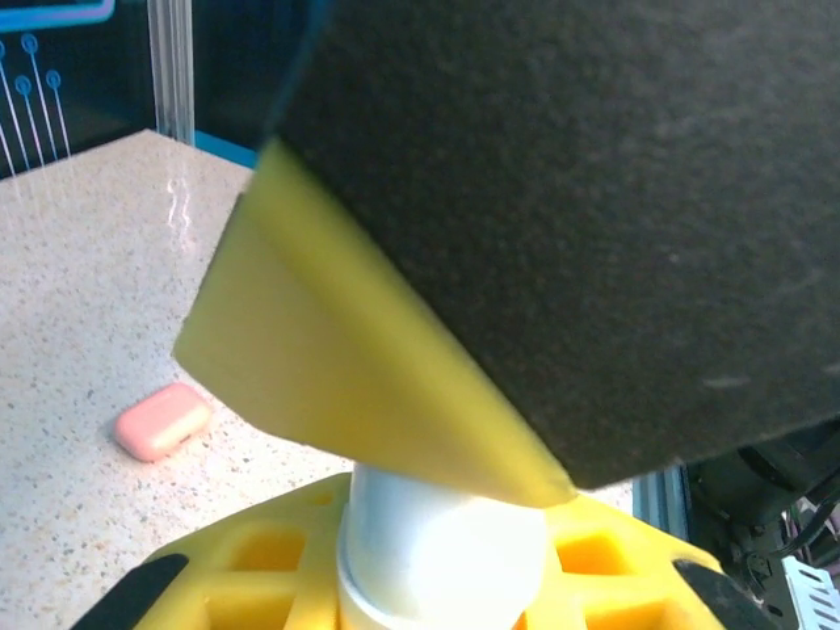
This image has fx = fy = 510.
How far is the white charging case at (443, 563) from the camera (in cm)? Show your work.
Physical span ~ 2.4 cm
Edge pixels: (339, 537), (537, 588)
Span in pixels = sqrt((537 - 339)**2 + (588 - 537)**2) = 204 px
Distance = focal length * physical span / span in pixels = 510 * 2.4 / 204 = 6.0 cm
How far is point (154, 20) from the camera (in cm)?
65.3
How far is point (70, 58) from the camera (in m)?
0.576
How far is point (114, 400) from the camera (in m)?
0.375
